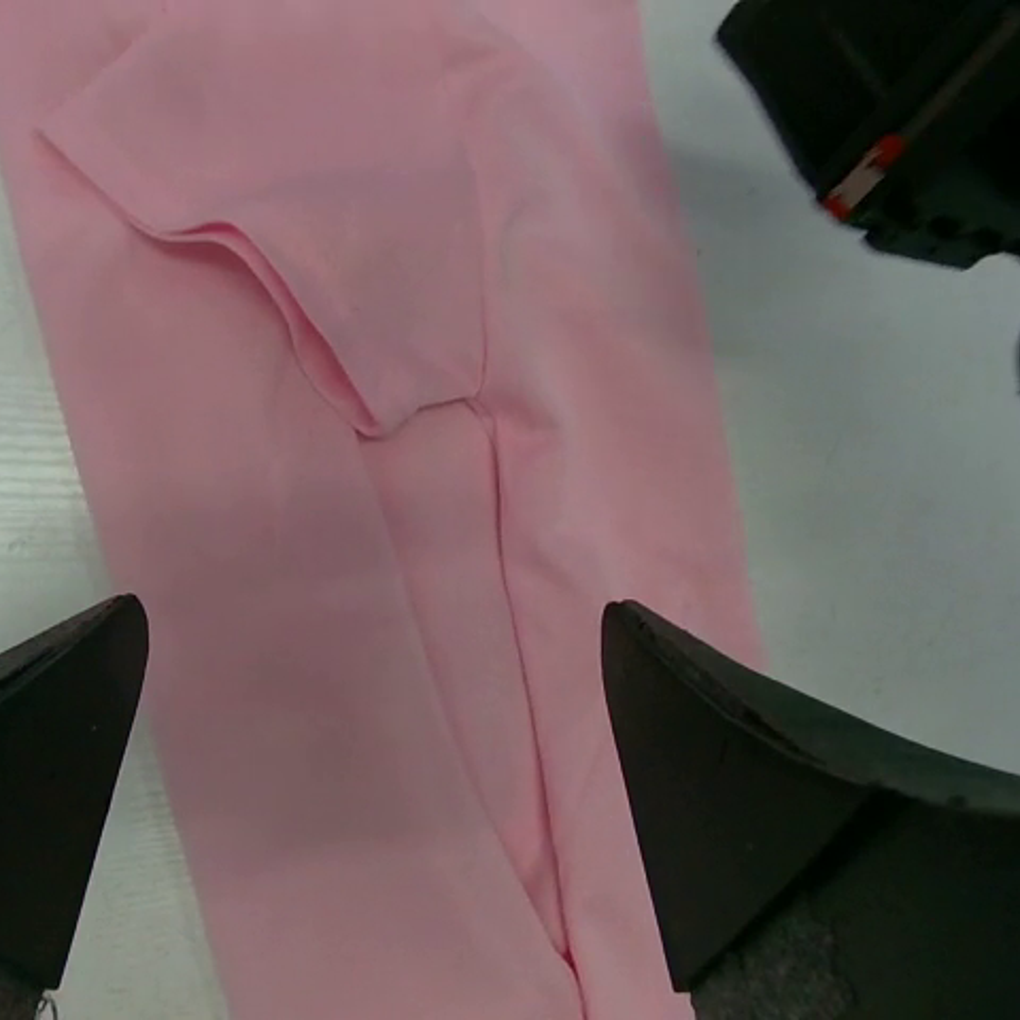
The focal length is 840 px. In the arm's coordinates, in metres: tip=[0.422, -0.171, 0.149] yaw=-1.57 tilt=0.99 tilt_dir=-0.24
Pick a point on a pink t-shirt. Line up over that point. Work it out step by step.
Pink t-shirt: at (362, 281)
Where the gripper would land: (258, 593)
Error right in the image ≈ 0.032 m
Error up in the image ≈ 0.106 m
Image right, in the arm's axes = (cos(yaw), sin(yaw)) = (cos(-1.57), sin(-1.57)) = (0.001, -1.000)
Image up, in the arm's axes = (-sin(yaw), cos(yaw)) = (1.000, 0.001)
Move = error right · image right + error up · image up = 0.032 · (0.001, -1.000) + 0.106 · (1.000, 0.001) = (0.106, -0.032) m
Goal = tip + move = (0.422, -0.171) + (0.106, -0.032) = (0.528, -0.203) m
Length of the move = √(0.106² + (-0.032)²) = 0.111 m
Already lined up (within 0.02 m)? 0.111 ≥ 0.02, so no
